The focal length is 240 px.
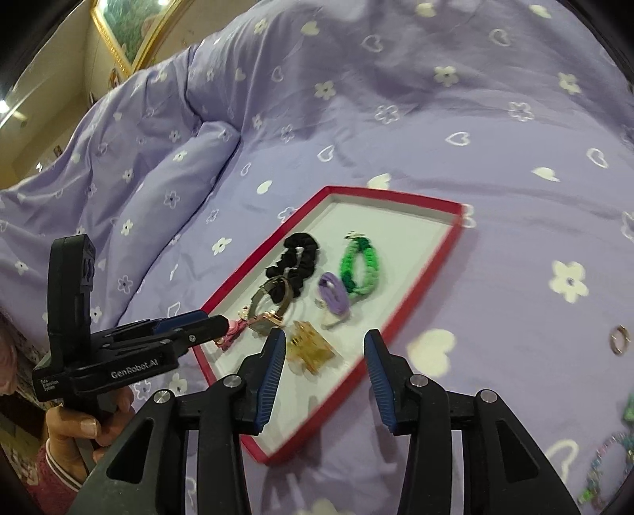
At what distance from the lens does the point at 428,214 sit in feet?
0.822

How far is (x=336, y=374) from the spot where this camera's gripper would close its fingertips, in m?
0.073

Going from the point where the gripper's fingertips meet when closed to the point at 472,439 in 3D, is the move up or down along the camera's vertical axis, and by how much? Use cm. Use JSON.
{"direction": "down", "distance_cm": 2.0}

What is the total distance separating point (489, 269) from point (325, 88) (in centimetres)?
44.5

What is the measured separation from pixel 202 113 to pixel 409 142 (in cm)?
70.5

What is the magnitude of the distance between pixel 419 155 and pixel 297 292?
26.1 cm

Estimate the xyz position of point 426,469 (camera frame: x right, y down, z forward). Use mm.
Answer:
(27, 51, 43)

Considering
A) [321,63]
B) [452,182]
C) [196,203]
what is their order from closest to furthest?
[452,182] < [321,63] < [196,203]

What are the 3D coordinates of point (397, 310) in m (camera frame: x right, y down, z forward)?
(0.054, 0.028, 0.169)

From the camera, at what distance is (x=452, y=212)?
22.3 cm

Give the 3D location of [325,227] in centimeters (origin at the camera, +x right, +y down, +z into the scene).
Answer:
(0.5, -5.9, 32.6)

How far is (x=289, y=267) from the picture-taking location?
28.5 cm

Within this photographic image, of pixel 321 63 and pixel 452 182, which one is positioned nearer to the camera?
pixel 452 182

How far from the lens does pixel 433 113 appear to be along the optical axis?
31.8 centimetres

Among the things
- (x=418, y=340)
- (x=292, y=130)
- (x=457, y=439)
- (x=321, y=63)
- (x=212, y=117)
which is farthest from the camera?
(x=212, y=117)

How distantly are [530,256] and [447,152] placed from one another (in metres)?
0.196

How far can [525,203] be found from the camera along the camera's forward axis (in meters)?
0.188

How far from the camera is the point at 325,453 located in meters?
0.140

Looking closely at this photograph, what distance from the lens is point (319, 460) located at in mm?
137

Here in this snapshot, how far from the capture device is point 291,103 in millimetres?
445

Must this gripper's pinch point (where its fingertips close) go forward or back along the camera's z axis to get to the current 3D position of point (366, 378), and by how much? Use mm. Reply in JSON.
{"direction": "forward", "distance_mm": 41}

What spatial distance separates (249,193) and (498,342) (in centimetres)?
49.5

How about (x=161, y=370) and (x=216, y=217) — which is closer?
(x=161, y=370)

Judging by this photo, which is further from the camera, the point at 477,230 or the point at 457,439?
the point at 477,230

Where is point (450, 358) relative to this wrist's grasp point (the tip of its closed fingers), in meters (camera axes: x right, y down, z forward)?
(0.092, 0.026, 0.022)

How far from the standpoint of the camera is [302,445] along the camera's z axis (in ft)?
0.489

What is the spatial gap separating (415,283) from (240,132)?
69.3cm
